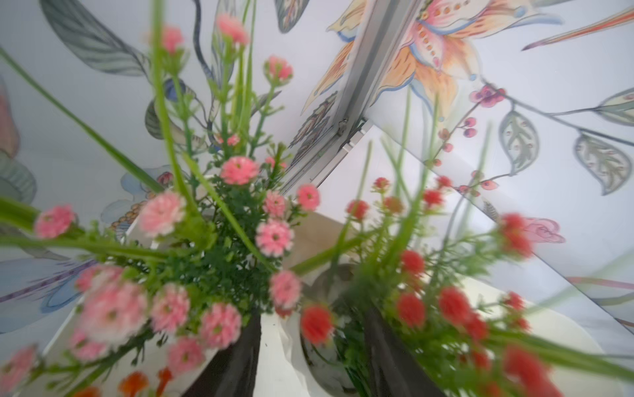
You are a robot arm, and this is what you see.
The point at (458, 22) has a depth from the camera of 20 centimeters.
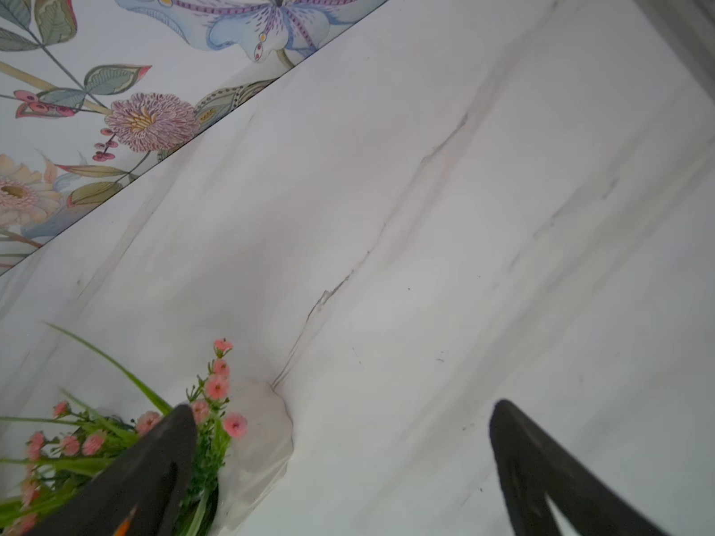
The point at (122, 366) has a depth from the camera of 31 centimeters.
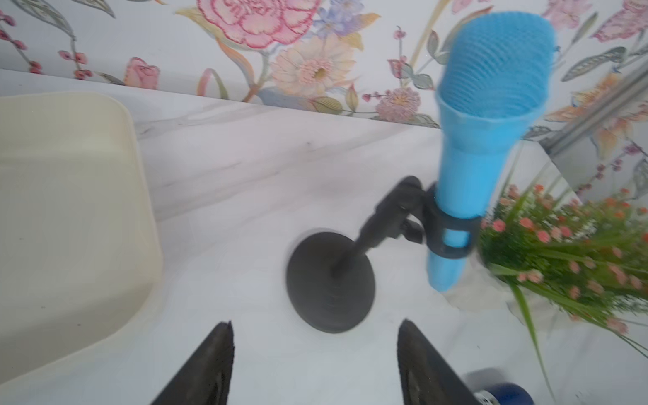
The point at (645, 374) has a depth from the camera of 43 centimeters.
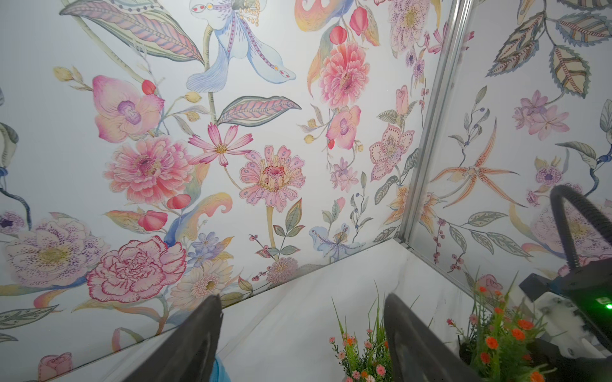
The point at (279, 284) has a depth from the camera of 59 centimeters.
